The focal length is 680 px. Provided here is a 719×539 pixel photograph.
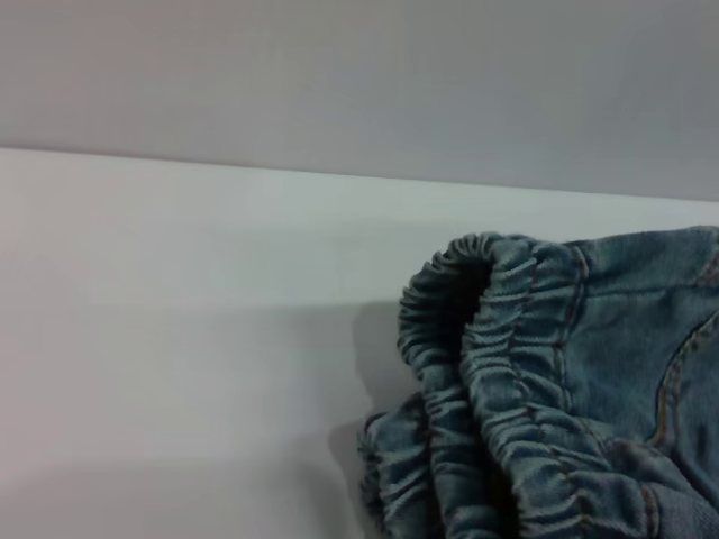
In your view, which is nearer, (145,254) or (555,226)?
(145,254)

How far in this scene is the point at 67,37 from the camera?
0.780ft

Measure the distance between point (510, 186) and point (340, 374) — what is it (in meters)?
0.165

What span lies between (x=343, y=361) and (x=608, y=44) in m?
0.181

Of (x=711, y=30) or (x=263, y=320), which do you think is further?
(x=711, y=30)

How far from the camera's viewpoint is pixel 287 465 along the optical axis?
8.22 inches

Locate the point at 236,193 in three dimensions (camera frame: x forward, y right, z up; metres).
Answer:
(0.285, -0.048, 0.034)

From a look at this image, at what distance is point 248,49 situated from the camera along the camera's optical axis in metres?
0.256

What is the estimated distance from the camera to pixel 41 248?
0.237m

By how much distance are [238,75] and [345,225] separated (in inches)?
2.92

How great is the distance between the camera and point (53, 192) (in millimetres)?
256

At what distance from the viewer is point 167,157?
0.952ft

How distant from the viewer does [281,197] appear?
0.292 metres

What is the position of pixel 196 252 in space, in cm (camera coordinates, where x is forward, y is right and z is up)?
(25.6, -5.8, 0.8)

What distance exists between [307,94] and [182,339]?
4.49 inches

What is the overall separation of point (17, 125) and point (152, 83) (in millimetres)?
54

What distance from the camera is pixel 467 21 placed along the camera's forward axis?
270mm

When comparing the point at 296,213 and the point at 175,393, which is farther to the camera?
the point at 296,213

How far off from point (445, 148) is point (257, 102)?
0.308ft

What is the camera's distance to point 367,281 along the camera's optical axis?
273 millimetres

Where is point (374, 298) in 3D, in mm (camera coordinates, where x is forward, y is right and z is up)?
(268, 9, -9)
